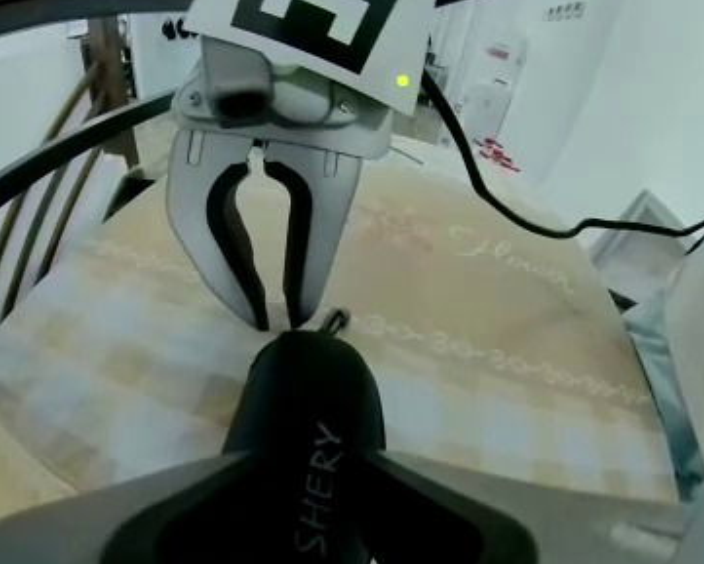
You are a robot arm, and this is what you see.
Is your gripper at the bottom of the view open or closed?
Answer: Closed around an object
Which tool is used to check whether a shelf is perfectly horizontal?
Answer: A spirit level
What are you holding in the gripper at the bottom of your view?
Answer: A black object with a rounded end
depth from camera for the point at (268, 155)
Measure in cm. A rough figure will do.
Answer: 13 cm.
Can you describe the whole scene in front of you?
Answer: I'm looking over a table with a beige and white checked covering, with a black object labelled 'SHERY' at the bottom of my view. Another grey gripper with black-lined jaws and a black-and-white marker is above the table, with its tips close to the black object. Black cables run across the view, and there are pale walls and wooden rails in the background.
